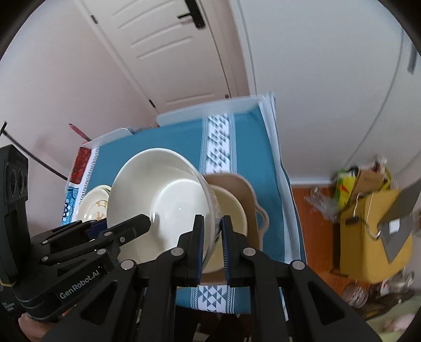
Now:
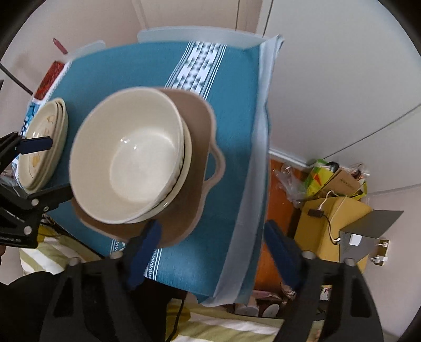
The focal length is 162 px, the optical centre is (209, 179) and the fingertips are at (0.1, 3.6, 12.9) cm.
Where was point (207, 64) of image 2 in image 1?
[225, 136]
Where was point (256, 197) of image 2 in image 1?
[293, 231]
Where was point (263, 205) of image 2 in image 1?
[300, 235]
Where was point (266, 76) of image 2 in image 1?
[274, 135]
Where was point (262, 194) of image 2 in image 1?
[297, 227]
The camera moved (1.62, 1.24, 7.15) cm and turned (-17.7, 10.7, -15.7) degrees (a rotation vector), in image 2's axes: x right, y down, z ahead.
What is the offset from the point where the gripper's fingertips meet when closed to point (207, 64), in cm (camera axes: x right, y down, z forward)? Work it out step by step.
Same point in image 1: (225, 136)
Lens distortion: too large to triangulate
Estimated depth ≈ 22.6 cm
Right of the camera ≈ -0.4 cm
Down from the camera ≈ -19.5 cm
Offset = (right, down, depth) − fingertips = (-0.4, -19.5, 22.6) − (0.1, 3.6, 12.9) = (-0.5, -23.1, 9.7) cm
If I closed now, would that point be between the fingertips? no
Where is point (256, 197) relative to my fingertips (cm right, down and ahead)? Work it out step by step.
Same point in image 1: (293, 231)
Lens distortion: too large to triangulate
Estimated depth ≈ 16.7 cm
Right of the camera ≈ 5.0 cm
Down from the camera ≈ 1.9 cm
Offset = (right, down, depth) − fingertips = (5.0, 1.9, 16.7) − (0.1, 3.6, 12.9) = (4.9, -1.7, 3.8) cm
If I closed now, would that point be between the fingertips? no
